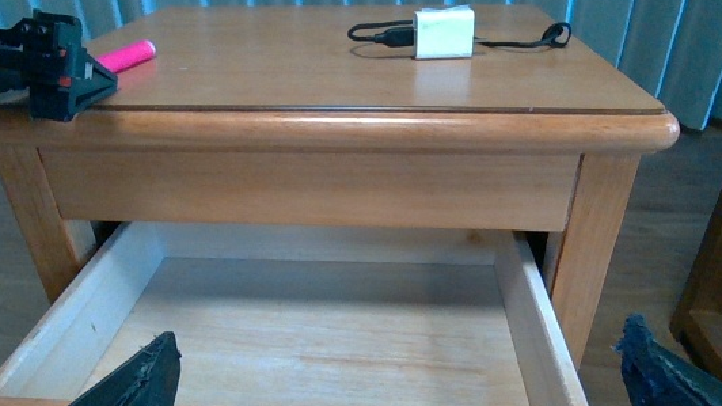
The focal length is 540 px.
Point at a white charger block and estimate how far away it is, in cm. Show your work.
Location: (444, 29)
Endpoints: (416, 33), (474, 31)
Size in the image = √((474 - 416)² + (33 - 31)²) = 58 px
True size ≈ 4.9 cm
Depth = focal length · true size / size in the image = 540 · 4.9 / 58 = 45.6 cm
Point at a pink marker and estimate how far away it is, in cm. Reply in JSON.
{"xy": [133, 54], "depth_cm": 45.4}
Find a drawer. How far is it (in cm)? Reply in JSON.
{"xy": [383, 375], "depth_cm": 42.3}
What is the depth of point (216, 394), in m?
0.41
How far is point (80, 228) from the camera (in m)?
0.43
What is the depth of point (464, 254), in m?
0.54
